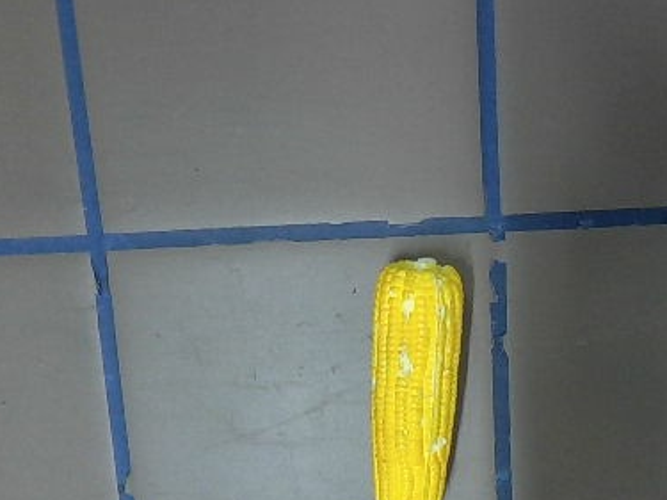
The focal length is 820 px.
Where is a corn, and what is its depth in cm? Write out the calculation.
Position in the image: (420, 298)
Edge pixels: (372, 410), (453, 414)
Size in the image = sqrt((453 - 372)^2 + (414 - 410)^2) = 81 px
Real size ≈ 4.6 cm
Depth = focal length * real size / size in the image = 820 * 4.6 / 81 = 46.6 cm
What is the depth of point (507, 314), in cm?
49.0
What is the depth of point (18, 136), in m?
0.478
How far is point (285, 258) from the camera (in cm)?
48.8
